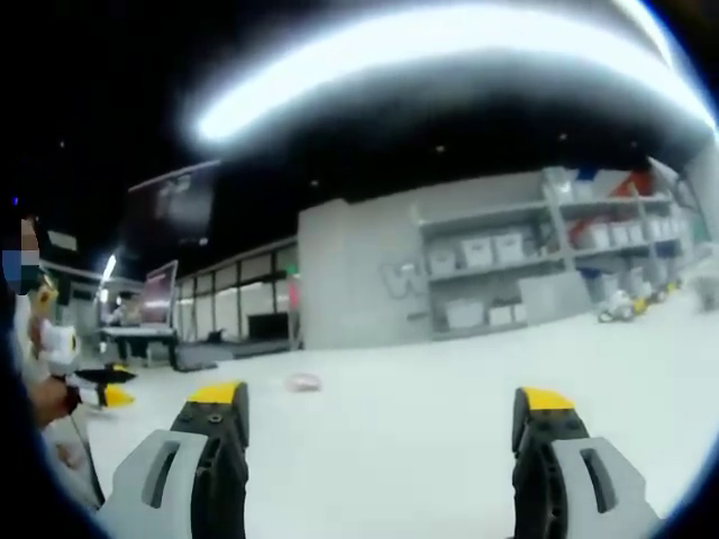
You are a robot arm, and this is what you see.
the point at [520, 305] distance from lens - 2.14 m.
farther of the point at [487, 190] and the point at [256, 441] - The point at [487, 190].
the point at [336, 96] camera depth - 1.78 m.
the point at [372, 140] depth from viewpoint - 2.41 m.
